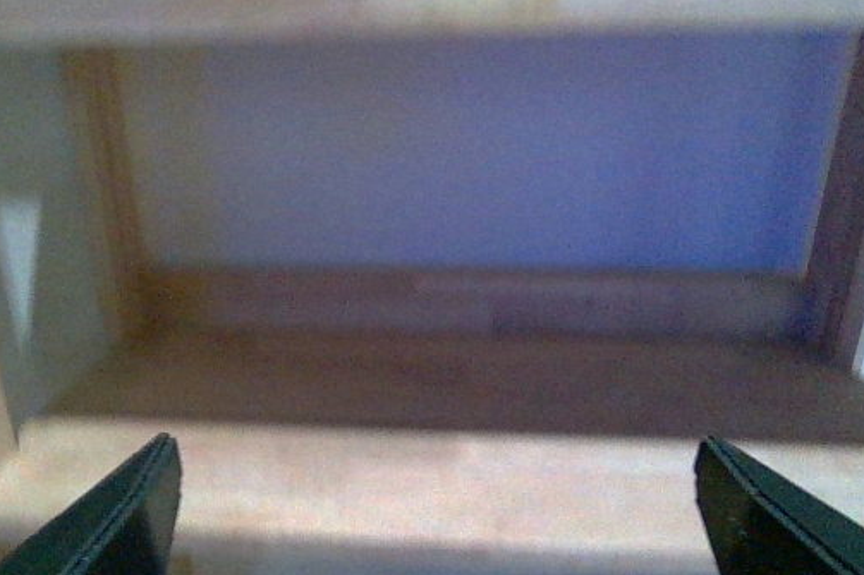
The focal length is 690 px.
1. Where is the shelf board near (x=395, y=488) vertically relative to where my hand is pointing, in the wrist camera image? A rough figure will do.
9 in down
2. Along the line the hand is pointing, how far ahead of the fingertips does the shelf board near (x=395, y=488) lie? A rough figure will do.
9 in
